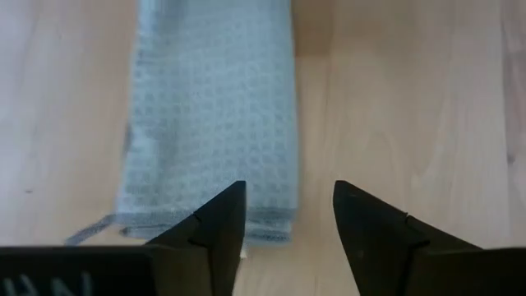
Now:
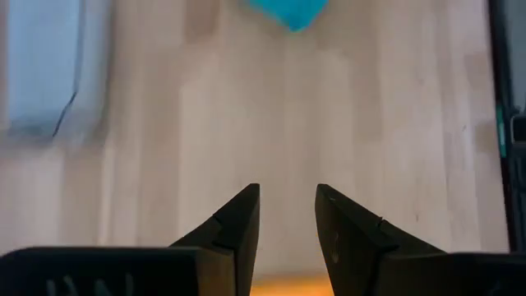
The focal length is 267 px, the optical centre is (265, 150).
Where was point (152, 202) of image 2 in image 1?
out of view
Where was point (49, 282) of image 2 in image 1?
on the gripper
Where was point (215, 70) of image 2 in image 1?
out of view
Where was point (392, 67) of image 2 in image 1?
out of view
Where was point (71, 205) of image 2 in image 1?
out of view
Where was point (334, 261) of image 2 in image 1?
on the gripper
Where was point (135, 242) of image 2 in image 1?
out of view
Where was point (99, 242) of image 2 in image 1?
out of view
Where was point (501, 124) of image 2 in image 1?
out of view
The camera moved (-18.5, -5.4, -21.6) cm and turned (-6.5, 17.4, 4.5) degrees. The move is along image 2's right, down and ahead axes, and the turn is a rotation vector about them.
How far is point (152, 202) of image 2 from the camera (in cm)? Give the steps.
Same point in image 1: out of view, so can't triangulate
Depth ≈ 33.3 cm
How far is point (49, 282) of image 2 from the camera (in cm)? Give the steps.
Same point in image 1: it moves with the camera, so can't triangulate
Depth ≈ 3.6 cm
